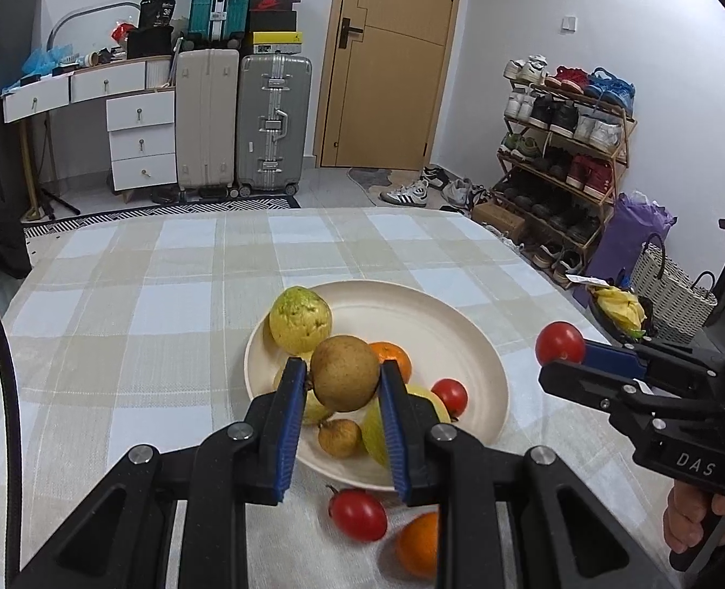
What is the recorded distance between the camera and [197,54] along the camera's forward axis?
122.6cm

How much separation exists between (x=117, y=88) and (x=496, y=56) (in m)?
2.82

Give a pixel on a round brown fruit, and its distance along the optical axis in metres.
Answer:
(344, 365), 0.121 metres

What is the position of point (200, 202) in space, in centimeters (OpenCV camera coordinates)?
(-92.3, -52.3, 169.3)

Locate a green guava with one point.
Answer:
(300,319)

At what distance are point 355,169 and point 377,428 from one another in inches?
118.42

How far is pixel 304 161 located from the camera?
2.72 meters

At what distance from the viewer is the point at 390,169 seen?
10.264 ft

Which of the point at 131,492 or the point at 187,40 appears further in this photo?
the point at 187,40

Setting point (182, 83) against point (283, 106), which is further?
point (283, 106)

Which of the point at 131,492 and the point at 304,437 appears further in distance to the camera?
the point at 304,437

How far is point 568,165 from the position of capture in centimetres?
157.6

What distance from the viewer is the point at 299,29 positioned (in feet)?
6.51

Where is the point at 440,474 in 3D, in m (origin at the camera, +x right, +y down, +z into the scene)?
(0.019, 0.042, 0.068)

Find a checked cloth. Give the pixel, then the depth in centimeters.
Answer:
[134, 322], 29.0 centimeters

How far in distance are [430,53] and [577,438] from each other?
3.31 metres

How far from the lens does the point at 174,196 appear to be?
168.3 cm

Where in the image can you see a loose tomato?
(358, 513)

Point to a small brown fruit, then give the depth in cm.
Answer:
(340, 437), 21.6 cm

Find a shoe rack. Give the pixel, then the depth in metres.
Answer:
(560,160), 1.638 metres

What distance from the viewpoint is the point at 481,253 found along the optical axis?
0.54 m

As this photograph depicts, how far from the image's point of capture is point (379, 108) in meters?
2.71

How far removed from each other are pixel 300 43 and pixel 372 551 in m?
2.22
